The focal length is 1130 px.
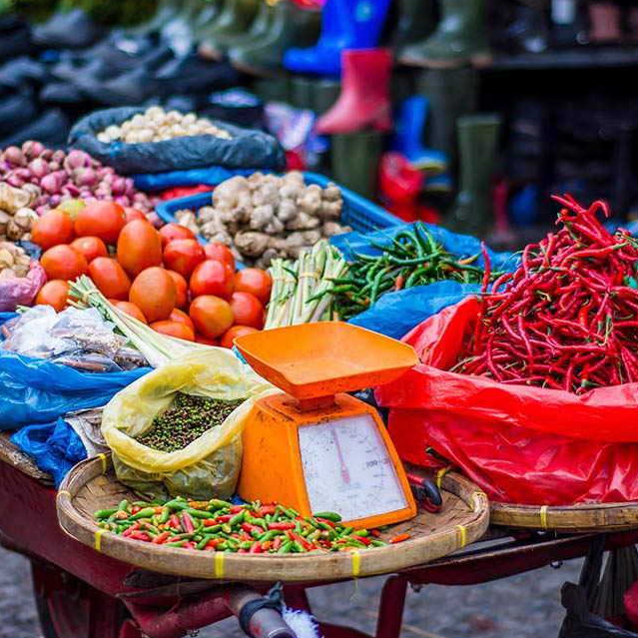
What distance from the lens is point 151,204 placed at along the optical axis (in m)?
3.93

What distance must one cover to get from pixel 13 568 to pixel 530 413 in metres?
2.87

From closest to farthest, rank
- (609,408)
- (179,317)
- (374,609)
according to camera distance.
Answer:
(609,408)
(179,317)
(374,609)

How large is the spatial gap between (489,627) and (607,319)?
6.16 ft

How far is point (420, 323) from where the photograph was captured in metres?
2.65

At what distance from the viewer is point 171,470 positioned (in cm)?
218

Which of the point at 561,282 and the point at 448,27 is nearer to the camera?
the point at 561,282

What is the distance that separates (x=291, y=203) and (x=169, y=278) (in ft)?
2.64

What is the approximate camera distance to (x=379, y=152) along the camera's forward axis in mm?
6764

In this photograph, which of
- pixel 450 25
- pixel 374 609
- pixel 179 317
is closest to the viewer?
pixel 179 317

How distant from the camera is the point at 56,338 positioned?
2.59m

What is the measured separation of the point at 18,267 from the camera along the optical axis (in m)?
3.05

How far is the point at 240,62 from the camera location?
7438mm

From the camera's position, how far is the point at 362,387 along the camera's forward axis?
2153 millimetres

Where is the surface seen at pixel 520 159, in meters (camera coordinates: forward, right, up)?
(7.35, 1.31, 1.04)

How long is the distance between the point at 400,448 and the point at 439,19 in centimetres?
498

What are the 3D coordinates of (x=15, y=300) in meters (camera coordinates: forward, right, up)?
(2.89, -0.77, 0.05)

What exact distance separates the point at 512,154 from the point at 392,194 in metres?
1.10

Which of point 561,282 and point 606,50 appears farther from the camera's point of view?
point 606,50

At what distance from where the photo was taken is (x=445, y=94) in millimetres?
6654

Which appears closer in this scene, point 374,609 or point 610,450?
point 610,450

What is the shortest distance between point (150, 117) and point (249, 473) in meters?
2.59

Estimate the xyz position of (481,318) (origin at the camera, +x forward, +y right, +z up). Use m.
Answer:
(2.54, 0.37, 0.00)
